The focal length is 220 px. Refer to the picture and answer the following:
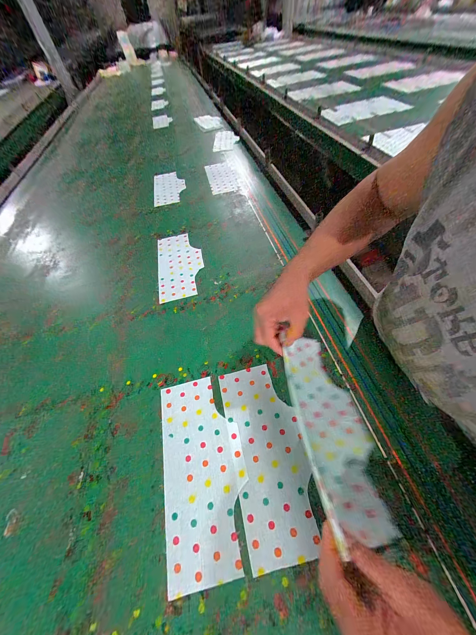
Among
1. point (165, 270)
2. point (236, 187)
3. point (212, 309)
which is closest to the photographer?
point (212, 309)

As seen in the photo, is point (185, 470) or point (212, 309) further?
point (212, 309)

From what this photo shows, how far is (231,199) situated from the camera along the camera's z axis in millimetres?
895

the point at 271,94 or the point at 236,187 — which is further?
the point at 271,94

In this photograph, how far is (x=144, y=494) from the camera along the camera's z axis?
0.393 m

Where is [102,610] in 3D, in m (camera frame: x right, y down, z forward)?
(-0.182, 0.394, 0.301)

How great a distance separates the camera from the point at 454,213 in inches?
9.00

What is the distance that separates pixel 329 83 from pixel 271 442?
2783 mm

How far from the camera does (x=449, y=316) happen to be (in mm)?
262

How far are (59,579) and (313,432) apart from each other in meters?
0.421

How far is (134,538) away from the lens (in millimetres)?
350

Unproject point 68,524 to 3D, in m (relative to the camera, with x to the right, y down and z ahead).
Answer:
(-0.267, 0.326, 0.354)

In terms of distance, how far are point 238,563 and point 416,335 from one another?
406 millimetres

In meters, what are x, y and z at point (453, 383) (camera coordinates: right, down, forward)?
(0.270, 0.083, 0.282)

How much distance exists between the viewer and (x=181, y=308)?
592 millimetres

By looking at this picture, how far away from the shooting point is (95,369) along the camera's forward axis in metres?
0.520

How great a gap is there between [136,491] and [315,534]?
0.979 ft

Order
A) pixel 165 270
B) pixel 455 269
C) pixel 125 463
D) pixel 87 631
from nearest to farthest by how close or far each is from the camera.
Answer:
pixel 455 269 → pixel 87 631 → pixel 125 463 → pixel 165 270

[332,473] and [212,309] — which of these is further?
[212,309]

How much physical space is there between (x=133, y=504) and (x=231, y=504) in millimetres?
173

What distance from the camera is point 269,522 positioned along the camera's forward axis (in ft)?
1.097

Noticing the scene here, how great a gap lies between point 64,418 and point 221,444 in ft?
1.078

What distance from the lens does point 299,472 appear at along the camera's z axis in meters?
0.361
